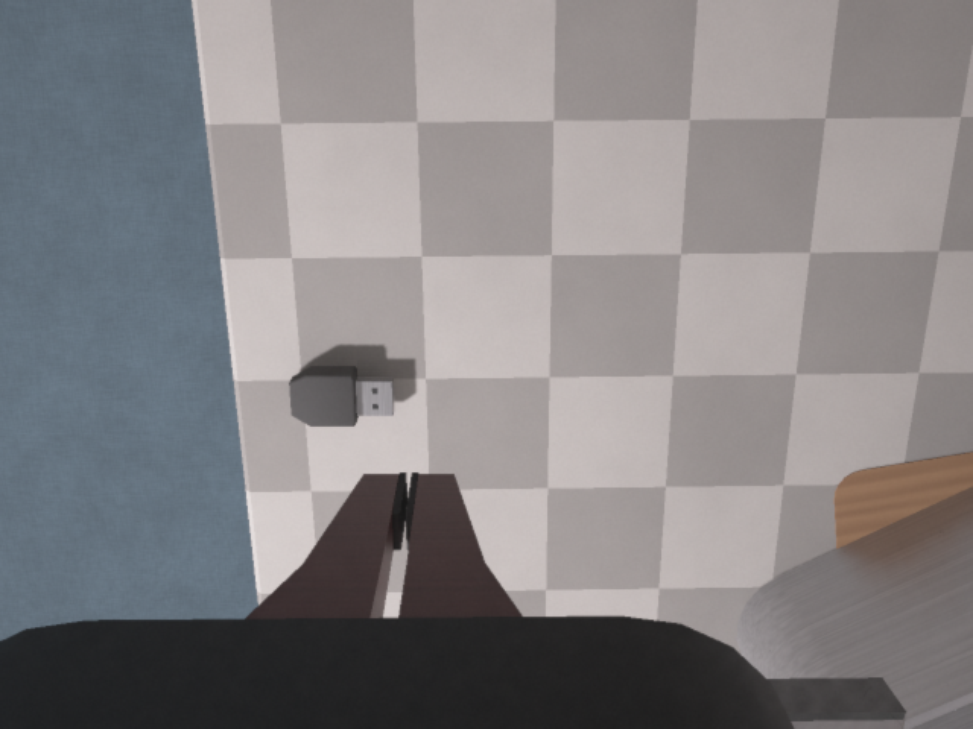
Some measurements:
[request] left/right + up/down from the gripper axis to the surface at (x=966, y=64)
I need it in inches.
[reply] 6.1 inches to the right; 2.8 inches up
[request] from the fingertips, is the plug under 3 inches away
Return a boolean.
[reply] False
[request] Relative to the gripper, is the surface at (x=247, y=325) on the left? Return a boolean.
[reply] True
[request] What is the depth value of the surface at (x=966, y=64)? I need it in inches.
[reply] Approximately 9.9 inches
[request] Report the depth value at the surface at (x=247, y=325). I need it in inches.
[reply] Approximately 10.9 inches
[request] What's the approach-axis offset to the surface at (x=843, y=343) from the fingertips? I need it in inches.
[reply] Approximately 5.3 inches
